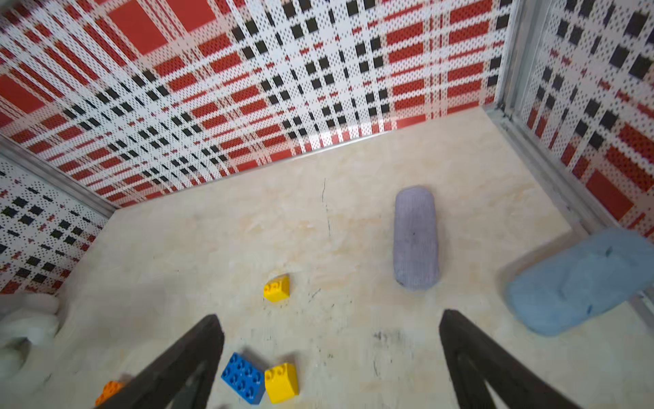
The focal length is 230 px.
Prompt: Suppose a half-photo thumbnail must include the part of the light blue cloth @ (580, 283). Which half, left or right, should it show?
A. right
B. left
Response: A

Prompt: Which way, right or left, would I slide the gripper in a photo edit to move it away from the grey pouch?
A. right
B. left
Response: B

